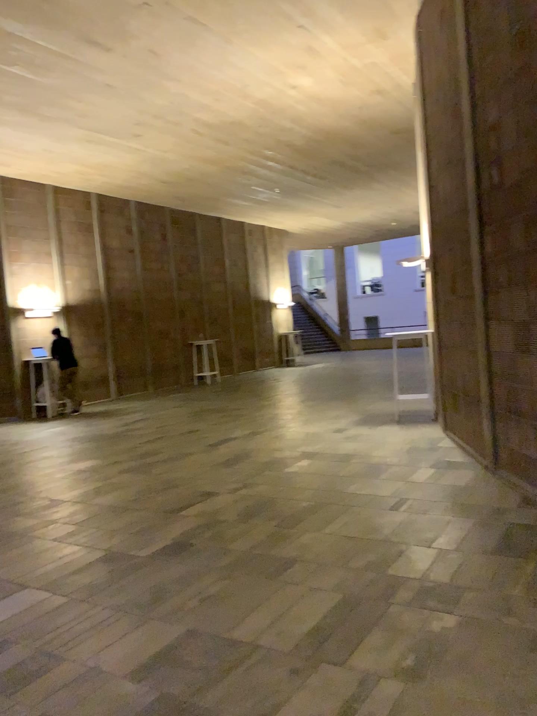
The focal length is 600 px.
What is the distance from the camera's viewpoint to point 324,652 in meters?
2.58

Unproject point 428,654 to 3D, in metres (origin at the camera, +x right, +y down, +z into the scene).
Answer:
(0.67, 1.27, 2.49)

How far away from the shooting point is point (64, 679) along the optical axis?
8.31 ft

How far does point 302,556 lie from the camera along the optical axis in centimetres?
363

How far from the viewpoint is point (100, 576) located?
3.58 metres

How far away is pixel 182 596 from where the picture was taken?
128 inches

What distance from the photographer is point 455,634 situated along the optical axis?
8.60 feet

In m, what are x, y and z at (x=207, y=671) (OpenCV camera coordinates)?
(-0.25, 1.35, 2.51)

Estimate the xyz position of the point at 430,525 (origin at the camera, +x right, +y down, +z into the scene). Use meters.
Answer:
(1.09, 1.17, 3.97)

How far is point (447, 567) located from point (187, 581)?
1466 mm

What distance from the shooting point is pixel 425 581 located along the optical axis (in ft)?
10.3

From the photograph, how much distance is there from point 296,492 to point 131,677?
260 cm

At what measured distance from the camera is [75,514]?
4809mm

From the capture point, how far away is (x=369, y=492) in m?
4.82
